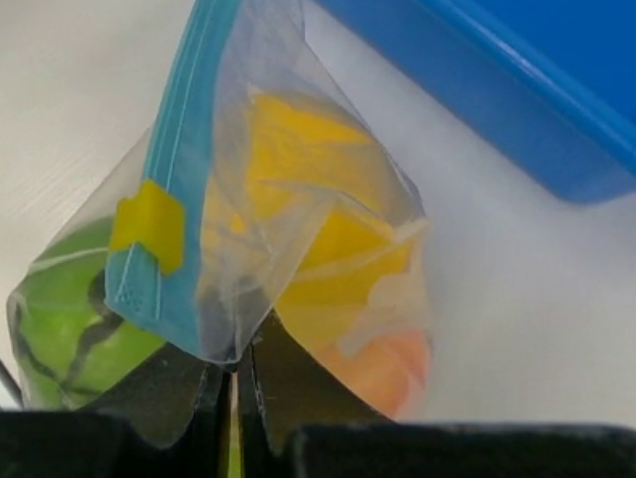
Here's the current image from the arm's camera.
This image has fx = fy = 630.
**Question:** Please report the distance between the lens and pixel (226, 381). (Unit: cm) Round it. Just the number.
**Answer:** 9

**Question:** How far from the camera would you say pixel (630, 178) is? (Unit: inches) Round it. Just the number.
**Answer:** 13

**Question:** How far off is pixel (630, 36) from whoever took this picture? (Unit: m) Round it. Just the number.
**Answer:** 0.43

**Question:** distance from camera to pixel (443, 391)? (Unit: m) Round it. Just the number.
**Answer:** 0.37

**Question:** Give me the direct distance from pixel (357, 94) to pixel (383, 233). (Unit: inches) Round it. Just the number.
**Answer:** 10

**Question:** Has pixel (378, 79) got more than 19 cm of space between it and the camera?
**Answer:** Yep

